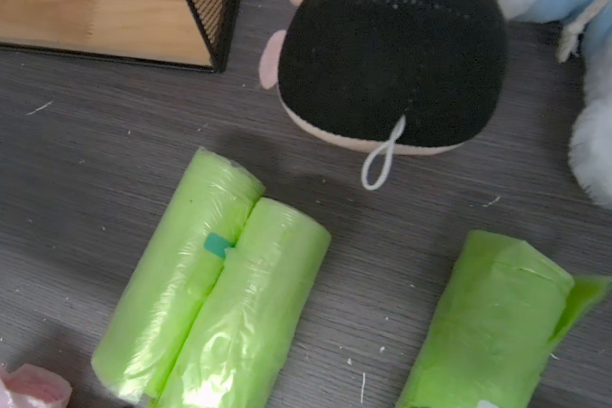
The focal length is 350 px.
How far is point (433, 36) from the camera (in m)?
0.148
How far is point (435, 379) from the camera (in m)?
0.174
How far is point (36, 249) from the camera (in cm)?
26.5
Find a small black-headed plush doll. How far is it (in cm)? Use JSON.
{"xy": [385, 65], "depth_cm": 15.4}
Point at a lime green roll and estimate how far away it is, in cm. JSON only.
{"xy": [512, 305], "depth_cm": 16.6}
